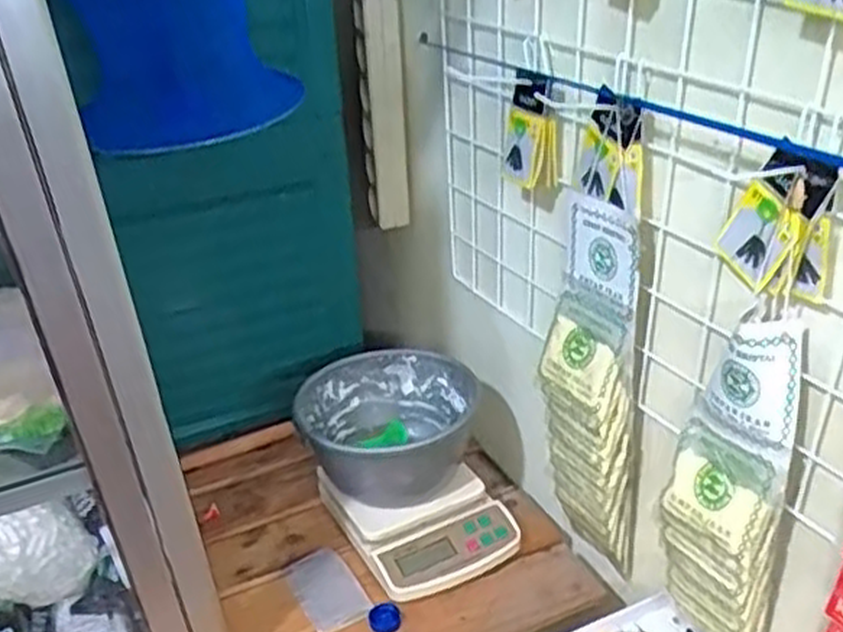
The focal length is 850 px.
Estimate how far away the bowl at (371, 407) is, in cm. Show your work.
Opposite edges: (291, 408), (477, 408)
Real size ~ 21.0 cm
Size in the image = 477 - 291 = 186 px
Distance = focal length * real size / size in the image = 850 * 21.0 / 186 = 96.0 cm
